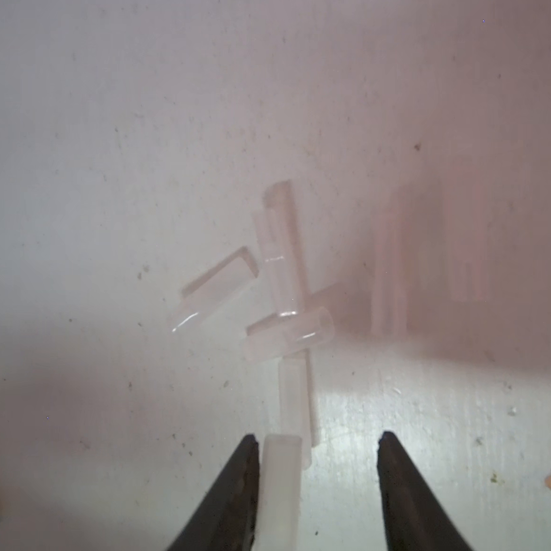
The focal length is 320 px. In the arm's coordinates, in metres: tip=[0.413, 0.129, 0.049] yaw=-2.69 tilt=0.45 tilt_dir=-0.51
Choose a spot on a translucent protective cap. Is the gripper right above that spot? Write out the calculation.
Translucent protective cap: pixel (306, 331)
Where the gripper would land: (348, 390)
Error right in the picture ≈ -0.019 m
Error up in the picture ≈ 0.023 m
Picture right, in the arm's axes = (cos(yaw), sin(yaw)) = (cos(-2.69), sin(-2.69)) = (-0.900, -0.436)
Picture up, in the arm's axes = (-sin(yaw), cos(yaw)) = (0.436, -0.900)
Move = error right × picture right + error up × picture up = -0.019 × (-0.900, -0.436) + 0.023 × (0.436, -0.900) = (0.027, -0.012) m
Goal = tip + move = (0.413, 0.129) + (0.027, -0.012) = (0.440, 0.117) m
Length of the move = √(0.027² + (-0.012)²) = 0.030 m
Lined up (within 0.02 m)? 0.030 ≥ 0.02, so no
